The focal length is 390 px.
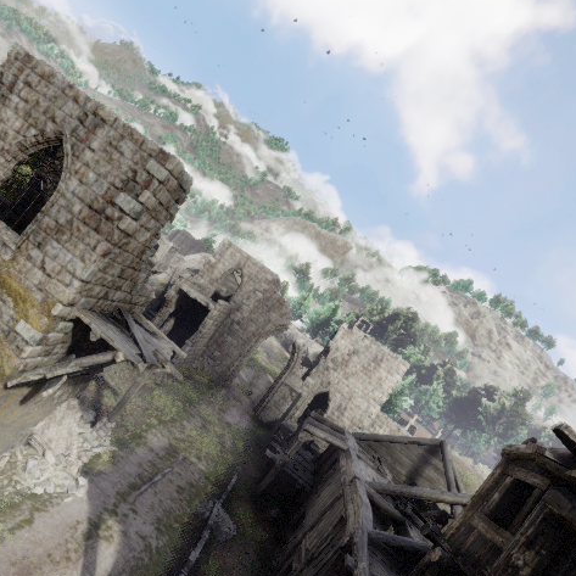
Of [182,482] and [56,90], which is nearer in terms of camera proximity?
[56,90]

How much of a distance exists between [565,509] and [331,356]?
3232 centimetres

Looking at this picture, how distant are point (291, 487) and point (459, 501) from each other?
12492mm

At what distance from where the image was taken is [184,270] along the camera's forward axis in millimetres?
43359

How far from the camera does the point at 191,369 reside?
106 ft

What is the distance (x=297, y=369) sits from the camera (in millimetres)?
33310

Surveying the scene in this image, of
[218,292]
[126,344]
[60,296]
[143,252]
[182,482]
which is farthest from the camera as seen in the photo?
[218,292]

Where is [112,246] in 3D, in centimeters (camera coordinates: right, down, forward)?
(-471, -110, 995)

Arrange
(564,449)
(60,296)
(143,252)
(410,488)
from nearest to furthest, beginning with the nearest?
(564,449), (60,296), (143,252), (410,488)

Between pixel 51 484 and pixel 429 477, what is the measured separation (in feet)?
69.1

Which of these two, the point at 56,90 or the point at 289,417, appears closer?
the point at 56,90

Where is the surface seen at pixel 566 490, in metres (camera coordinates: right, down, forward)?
(4.58, 3.35, 7.06)

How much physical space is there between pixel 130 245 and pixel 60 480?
8.93 metres

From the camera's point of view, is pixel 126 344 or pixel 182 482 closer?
pixel 126 344

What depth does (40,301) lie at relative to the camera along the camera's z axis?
9.57 meters

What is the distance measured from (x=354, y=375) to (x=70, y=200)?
90.3ft

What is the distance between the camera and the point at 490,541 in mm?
7992

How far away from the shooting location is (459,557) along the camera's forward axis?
8240mm

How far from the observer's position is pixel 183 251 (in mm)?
76828

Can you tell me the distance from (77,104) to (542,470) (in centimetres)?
1386

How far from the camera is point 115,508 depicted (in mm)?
13891

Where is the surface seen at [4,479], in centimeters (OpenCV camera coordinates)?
(-910, 612, 1176)

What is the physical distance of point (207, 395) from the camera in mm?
29518
